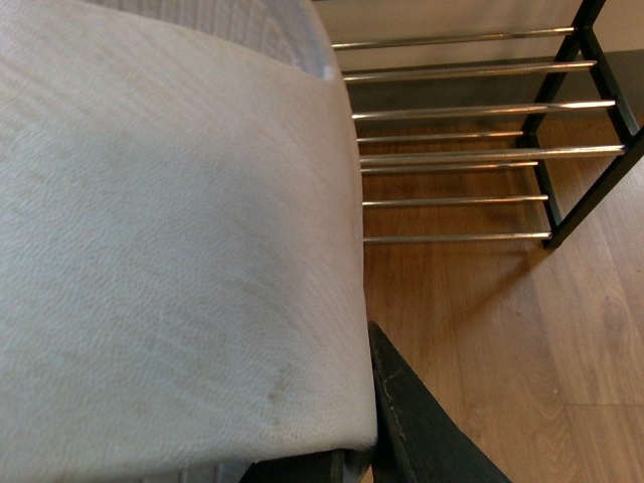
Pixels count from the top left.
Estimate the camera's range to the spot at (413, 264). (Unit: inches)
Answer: 23 inches
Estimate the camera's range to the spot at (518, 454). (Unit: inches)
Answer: 18 inches
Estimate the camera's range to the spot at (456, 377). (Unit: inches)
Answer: 20 inches
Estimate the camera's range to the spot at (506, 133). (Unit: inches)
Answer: 25 inches
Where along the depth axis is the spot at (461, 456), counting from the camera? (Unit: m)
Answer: 0.06 meters
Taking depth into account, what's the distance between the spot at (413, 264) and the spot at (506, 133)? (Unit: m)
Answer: 0.27 meters
